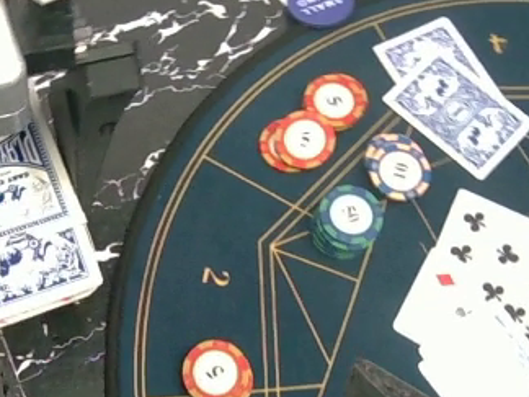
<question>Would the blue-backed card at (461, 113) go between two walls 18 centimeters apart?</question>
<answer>yes</answer>
